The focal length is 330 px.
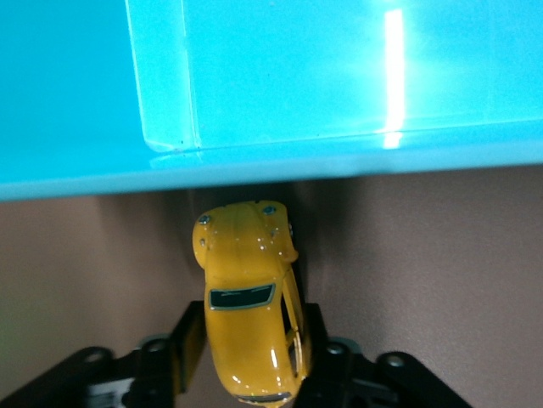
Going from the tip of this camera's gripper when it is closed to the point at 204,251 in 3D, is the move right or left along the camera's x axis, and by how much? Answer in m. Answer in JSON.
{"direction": "left", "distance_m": 0.022}

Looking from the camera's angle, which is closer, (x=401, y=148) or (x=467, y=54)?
(x=401, y=148)

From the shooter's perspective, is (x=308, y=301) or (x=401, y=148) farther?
(x=308, y=301)

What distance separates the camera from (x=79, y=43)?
0.129 m

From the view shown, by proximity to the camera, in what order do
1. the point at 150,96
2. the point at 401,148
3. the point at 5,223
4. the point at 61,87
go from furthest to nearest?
the point at 5,223
the point at 150,96
the point at 61,87
the point at 401,148

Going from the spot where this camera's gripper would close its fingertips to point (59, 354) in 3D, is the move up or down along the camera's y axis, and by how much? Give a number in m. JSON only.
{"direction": "down", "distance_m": 0.030}

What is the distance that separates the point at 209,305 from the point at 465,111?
0.142 metres

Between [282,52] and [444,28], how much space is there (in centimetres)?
7.2

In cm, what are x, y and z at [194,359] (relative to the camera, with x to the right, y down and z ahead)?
(-3.5, 6.6, 14.3)

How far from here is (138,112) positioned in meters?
0.163

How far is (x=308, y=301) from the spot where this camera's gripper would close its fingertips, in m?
0.032

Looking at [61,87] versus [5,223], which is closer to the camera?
[61,87]

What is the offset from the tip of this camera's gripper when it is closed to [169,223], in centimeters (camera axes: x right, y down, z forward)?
(-4.6, -5.3, 1.3)

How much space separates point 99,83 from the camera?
13.9 cm

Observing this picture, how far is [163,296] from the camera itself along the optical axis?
185mm

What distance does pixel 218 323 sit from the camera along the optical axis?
141 mm

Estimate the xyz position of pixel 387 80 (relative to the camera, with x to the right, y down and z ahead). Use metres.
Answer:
(0.051, -0.058, 0.148)

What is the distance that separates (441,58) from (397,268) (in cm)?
9.8

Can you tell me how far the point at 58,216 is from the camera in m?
0.186

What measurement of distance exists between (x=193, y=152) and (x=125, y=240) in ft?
0.212

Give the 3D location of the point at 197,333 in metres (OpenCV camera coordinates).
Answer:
(-0.034, 0.056, 0.146)

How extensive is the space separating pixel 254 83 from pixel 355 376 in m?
0.131

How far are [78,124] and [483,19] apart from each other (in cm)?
17.4

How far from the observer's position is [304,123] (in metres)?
0.156

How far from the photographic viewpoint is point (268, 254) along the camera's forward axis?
0.479 ft

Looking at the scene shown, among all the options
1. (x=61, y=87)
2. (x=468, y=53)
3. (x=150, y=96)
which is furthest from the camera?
(x=150, y=96)

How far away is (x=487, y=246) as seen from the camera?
6.07 inches
